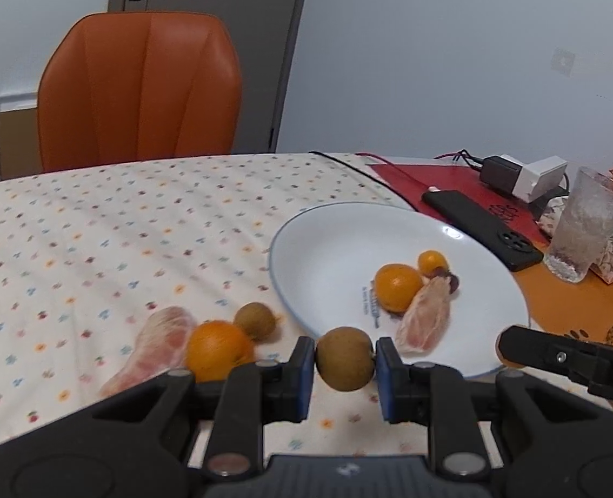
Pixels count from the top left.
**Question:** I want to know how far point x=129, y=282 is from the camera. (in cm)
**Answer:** ~29.7 cm

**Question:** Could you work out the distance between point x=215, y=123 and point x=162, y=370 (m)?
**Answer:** ~0.743 m

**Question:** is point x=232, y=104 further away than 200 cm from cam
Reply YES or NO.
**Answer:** NO

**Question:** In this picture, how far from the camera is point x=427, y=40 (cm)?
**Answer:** ~104.2 cm

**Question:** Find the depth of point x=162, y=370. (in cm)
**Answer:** ~21.6 cm

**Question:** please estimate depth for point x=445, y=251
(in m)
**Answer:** ~0.365 m

